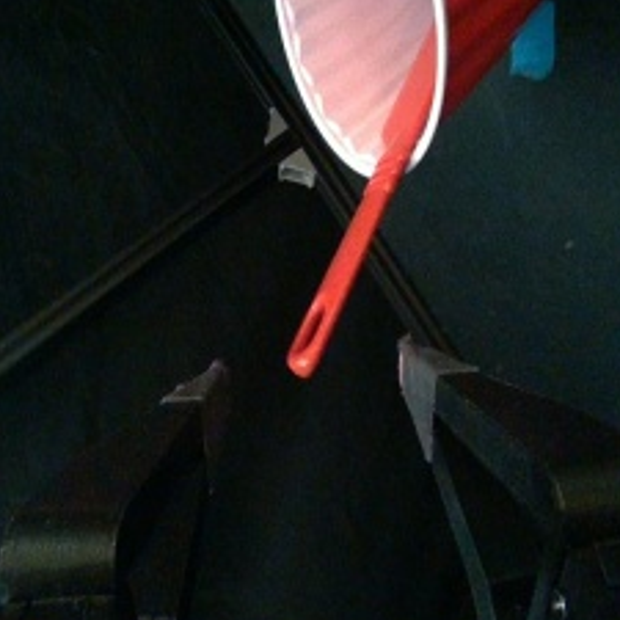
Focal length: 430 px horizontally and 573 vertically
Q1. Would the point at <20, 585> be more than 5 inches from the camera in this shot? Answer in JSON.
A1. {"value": false}

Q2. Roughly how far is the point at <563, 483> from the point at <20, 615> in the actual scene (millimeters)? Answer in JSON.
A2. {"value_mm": 90}

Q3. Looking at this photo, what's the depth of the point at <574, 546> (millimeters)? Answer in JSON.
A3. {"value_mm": 72}

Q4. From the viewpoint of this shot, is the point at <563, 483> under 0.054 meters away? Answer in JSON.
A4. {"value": false}

